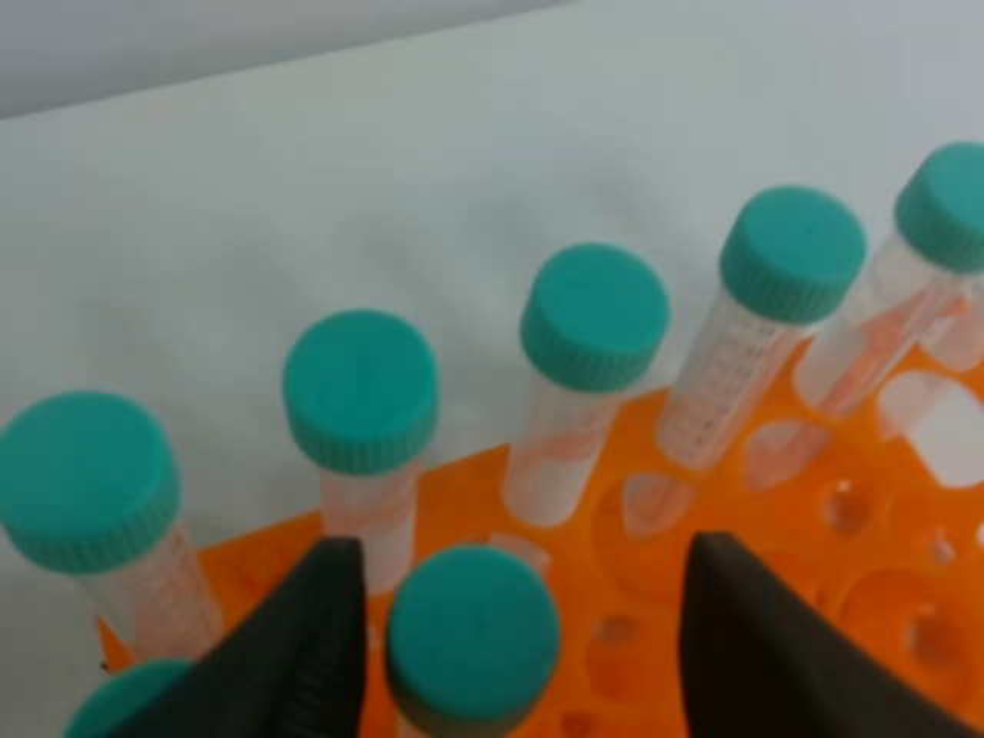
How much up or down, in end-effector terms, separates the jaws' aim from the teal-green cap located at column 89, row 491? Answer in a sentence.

In the wrist camera image, the vertical offset of the teal-green cap located at column 89, row 491 from the gripper's pointing line is 18 millimeters up.

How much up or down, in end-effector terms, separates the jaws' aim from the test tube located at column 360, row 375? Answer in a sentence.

In the wrist camera image, the vertical offset of the test tube located at column 360, row 375 from the gripper's pointing line is 26 millimeters up.

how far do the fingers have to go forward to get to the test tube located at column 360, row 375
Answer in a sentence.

Moving straight along its axis, the tool tip reaches the level of the test tube located at column 360, row 375 after 15 millimeters.

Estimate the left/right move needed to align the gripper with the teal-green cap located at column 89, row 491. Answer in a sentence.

For the fingers to line up with the teal-green cap located at column 89, row 491, the hand should shift 53 millimeters left.

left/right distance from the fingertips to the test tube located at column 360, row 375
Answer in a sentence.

Seen from the wrist camera, the test tube located at column 360, row 375 is offset from the fingertips by 22 millimeters left.

